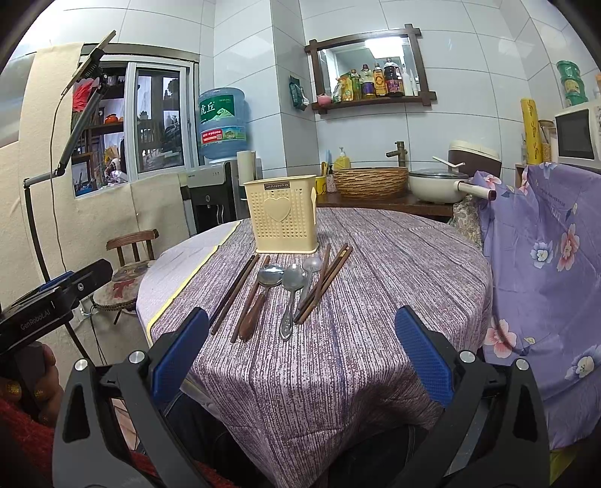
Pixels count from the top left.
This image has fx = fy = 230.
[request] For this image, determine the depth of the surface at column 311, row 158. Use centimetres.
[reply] 136.3 cm.
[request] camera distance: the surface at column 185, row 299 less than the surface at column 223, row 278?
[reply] Yes.
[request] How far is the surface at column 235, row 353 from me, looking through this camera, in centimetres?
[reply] 21.7 cm.
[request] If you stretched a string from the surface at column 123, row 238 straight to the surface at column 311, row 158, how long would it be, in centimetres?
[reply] 112.9 cm.
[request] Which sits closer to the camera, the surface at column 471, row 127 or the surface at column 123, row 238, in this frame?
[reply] The surface at column 123, row 238.
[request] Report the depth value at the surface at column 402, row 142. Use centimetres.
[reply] 109.9 cm.
